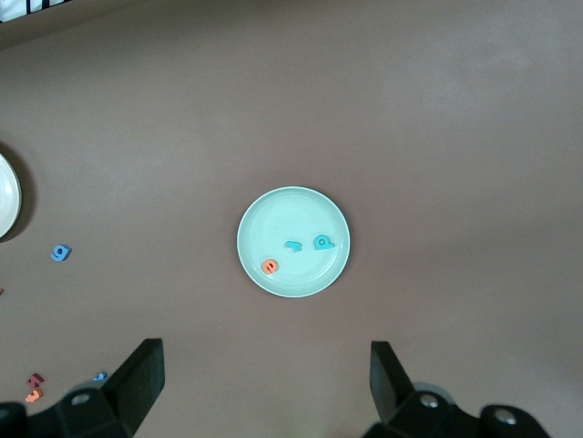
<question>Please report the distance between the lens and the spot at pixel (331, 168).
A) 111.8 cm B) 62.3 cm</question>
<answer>B)</answer>
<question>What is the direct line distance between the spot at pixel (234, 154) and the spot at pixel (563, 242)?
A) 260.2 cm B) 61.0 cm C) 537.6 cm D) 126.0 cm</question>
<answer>B)</answer>
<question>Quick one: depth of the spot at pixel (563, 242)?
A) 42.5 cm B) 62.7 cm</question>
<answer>B)</answer>
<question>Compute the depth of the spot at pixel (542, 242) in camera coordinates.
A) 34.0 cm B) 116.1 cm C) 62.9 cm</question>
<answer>C)</answer>
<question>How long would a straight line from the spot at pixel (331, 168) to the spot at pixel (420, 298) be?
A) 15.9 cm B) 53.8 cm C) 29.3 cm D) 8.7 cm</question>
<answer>C)</answer>
